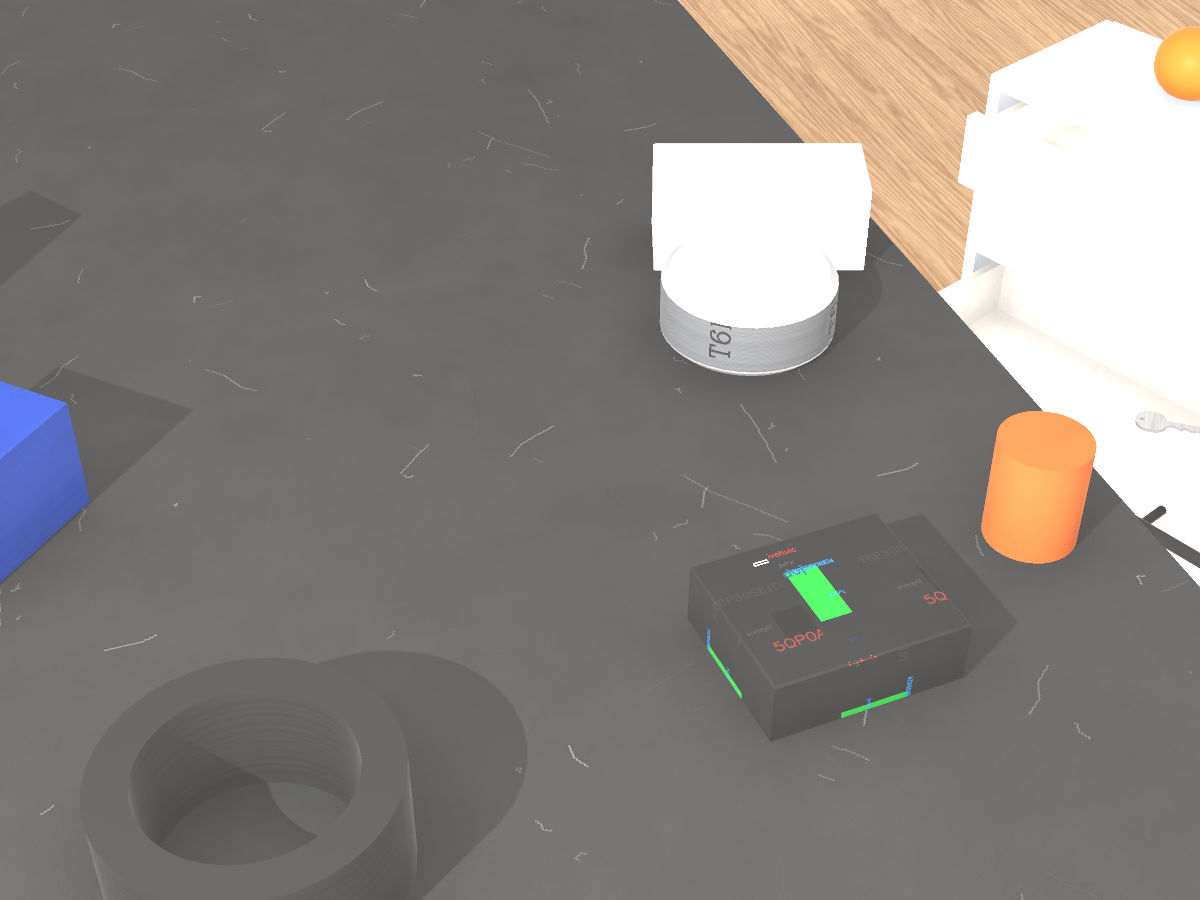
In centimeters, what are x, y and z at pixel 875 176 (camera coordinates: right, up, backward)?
(35.5, 35.2, -230.1)

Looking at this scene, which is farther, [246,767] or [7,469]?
[7,469]

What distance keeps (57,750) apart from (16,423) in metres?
0.143

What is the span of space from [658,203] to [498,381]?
5.06 inches

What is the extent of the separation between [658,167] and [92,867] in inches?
17.80

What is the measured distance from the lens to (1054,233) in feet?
5.220

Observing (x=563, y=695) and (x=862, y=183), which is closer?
(x=563, y=695)

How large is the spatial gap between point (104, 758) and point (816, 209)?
46.2 cm

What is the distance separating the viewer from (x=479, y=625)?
2.335ft

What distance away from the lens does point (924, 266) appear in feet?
6.997

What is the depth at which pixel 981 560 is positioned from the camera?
742mm

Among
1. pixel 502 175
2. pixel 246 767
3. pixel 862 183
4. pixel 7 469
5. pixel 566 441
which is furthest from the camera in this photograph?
pixel 502 175

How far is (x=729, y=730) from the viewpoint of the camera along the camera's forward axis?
2.190ft

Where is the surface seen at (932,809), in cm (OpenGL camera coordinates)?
(11.9, -12.8, -63.8)

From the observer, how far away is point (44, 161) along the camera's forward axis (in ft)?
3.302

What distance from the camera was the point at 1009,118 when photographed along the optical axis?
1.587 m

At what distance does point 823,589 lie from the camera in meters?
0.685
